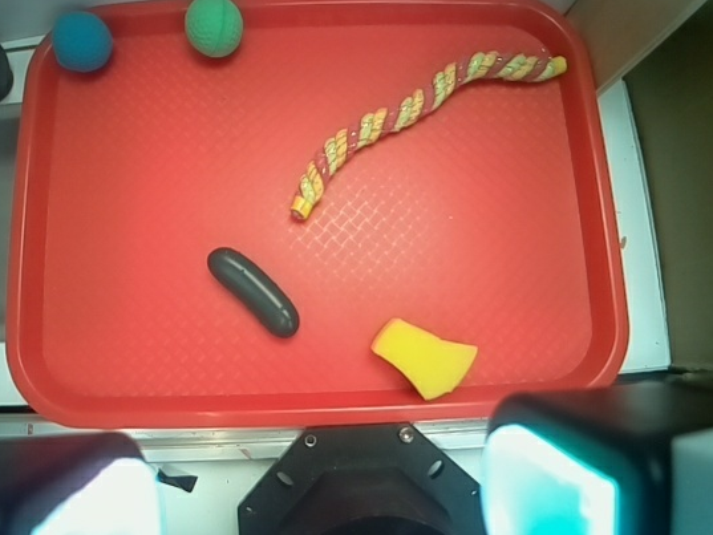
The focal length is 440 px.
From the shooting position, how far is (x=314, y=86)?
32.0cm

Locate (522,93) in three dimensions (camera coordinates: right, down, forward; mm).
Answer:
(124, -130, 332)

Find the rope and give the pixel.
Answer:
(413, 108)

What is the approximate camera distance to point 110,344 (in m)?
0.284

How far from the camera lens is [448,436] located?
296mm

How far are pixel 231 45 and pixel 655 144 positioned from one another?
0.321 metres

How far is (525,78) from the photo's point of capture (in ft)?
1.075

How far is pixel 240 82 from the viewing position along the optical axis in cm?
31.6

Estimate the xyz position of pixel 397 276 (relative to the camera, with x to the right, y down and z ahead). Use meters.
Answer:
(0.029, 0.006, 0.307)

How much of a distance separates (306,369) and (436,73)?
0.750 feet

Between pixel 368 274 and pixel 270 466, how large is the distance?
14.7 cm

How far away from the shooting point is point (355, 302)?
0.993ft

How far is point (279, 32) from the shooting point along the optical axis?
324 mm

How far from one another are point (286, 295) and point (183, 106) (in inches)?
6.19

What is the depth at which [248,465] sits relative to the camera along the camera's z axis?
28.5cm
